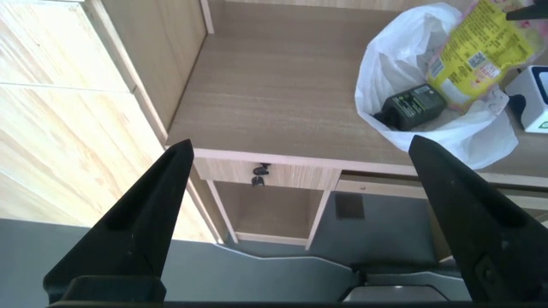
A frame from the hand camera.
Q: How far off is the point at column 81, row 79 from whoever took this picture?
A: The range from the camera to the point at column 81, row 79 is 36.3 cm.
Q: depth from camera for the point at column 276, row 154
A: The distance from the camera to the point at column 276, row 154 is 45.1 cm.
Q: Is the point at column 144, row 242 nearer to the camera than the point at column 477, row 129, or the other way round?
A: Of the point at column 144, row 242 and the point at column 477, row 129, the one nearer the lens is the point at column 144, row 242.
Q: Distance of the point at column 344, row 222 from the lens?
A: The range from the camera to the point at column 344, row 222 is 110.3 cm.
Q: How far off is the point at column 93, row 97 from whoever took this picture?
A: The point at column 93, row 97 is at a depth of 38.9 cm.
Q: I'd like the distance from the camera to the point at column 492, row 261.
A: The camera is separated from the point at column 492, row 261 by 7.9 cm.
